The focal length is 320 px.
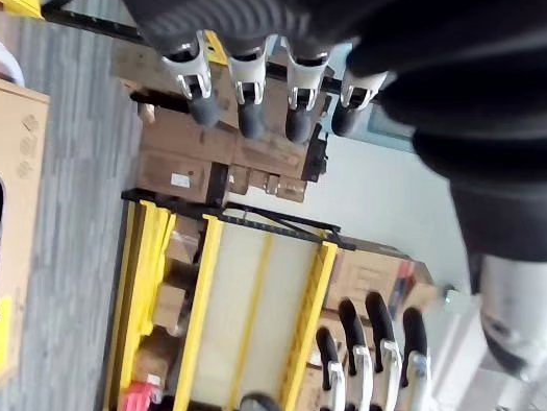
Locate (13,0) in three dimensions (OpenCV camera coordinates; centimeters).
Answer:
(-51.2, -40.3, 62.7)

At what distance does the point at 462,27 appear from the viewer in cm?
4.7

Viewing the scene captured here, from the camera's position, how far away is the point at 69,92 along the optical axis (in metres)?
1.09

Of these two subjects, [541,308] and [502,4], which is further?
[541,308]

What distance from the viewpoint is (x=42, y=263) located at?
1.15m

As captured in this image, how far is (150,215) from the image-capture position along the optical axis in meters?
1.56

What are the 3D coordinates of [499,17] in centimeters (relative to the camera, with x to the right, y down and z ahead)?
(2.9, -2.4, 4.4)

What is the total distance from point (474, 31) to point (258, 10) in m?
0.04

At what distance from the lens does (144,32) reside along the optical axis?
0.265 ft

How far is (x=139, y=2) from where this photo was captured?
0.07 m

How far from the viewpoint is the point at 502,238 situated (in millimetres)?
61

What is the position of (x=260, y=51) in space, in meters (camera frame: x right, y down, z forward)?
(-0.004, -0.056, 0.119)

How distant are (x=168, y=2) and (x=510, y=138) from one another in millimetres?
69

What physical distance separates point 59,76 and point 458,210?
127.0 centimetres

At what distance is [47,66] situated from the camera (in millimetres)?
967

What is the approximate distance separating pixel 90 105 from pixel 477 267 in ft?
4.64

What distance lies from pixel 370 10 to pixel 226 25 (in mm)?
32

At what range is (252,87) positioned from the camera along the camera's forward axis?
148 millimetres

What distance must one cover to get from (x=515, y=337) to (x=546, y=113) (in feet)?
0.17
